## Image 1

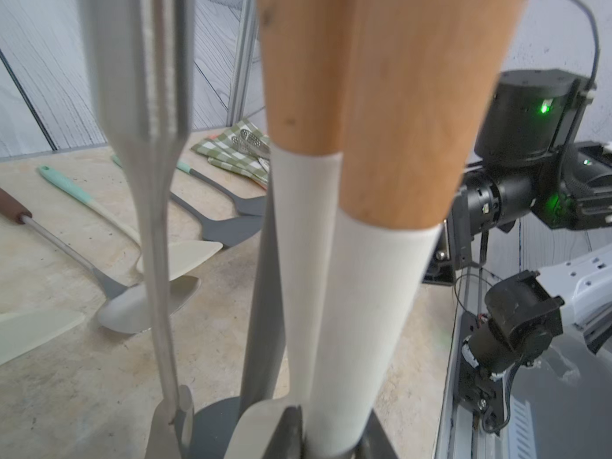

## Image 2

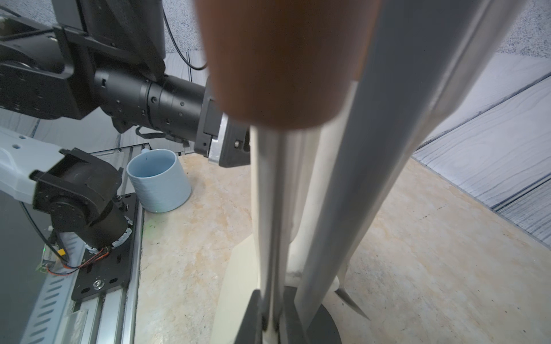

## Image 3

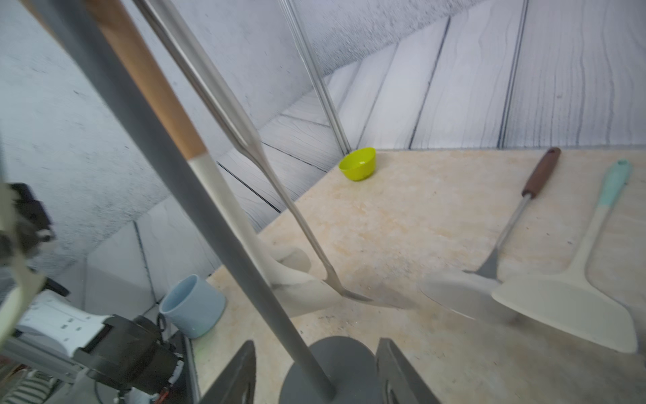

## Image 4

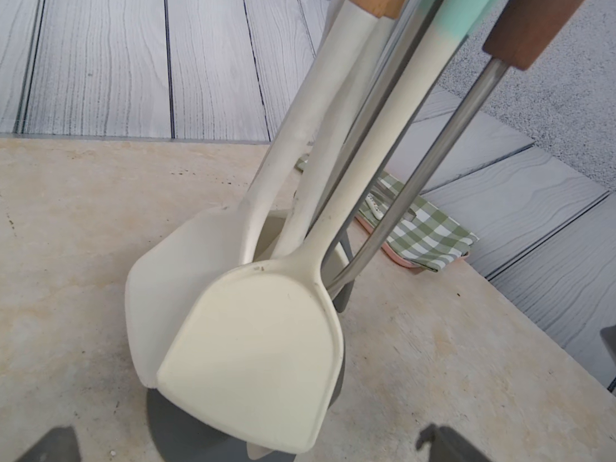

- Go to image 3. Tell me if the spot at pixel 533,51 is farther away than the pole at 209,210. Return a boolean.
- true
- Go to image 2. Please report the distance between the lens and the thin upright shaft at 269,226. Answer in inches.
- 2.6 inches
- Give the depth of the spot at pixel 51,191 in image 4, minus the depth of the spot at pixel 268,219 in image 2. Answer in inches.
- 12.4 inches
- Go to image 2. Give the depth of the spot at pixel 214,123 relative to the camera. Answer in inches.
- 6.5 inches
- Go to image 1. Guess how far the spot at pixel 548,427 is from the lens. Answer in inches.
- 15.7 inches
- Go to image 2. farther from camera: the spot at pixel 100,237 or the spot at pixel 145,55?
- the spot at pixel 100,237
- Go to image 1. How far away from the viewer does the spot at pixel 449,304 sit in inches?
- 21.5 inches
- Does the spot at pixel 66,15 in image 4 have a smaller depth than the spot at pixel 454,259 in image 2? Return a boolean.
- false
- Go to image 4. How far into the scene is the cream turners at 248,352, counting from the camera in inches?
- 7.8 inches
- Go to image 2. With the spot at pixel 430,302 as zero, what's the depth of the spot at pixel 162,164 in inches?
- 4.7 inches
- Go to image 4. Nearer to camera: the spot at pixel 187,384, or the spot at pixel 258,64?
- the spot at pixel 187,384
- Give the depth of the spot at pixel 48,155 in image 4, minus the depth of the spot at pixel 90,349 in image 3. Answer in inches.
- 3.3 inches
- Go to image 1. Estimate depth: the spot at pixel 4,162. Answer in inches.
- 17.8 inches
